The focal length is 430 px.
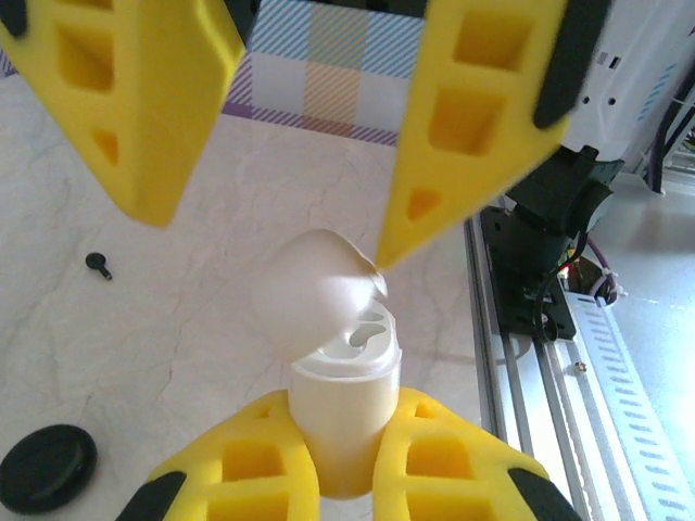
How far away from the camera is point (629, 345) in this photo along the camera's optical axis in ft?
1.31

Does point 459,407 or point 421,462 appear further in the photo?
point 459,407

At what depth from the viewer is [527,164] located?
6.8 cm

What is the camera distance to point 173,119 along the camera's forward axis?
8.4 cm

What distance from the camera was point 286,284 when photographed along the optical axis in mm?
69

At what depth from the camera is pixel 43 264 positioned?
1.249ft

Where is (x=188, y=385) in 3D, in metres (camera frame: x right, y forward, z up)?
(-0.112, 0.311, -0.091)

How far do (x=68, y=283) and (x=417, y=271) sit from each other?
1.061ft

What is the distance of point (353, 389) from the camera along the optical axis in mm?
68

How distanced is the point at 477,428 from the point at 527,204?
0.35 meters

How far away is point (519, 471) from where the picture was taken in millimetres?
61

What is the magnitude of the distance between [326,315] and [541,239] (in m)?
0.40

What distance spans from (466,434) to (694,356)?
0.46 metres

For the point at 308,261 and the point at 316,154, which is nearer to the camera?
the point at 308,261

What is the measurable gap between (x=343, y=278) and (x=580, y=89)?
0.151 ft

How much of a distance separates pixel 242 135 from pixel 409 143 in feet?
1.94

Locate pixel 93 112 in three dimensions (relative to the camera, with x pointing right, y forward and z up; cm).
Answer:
(-4.3, 7.3, 2.6)

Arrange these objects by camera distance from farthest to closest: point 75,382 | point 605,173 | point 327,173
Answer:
point 327,173
point 605,173
point 75,382

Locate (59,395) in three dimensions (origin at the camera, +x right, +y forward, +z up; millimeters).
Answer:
(-196, 292, -93)

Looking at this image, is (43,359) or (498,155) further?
(43,359)

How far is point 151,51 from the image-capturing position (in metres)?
0.07

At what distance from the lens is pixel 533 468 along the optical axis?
0.06 m

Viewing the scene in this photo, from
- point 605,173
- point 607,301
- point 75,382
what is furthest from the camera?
point 607,301
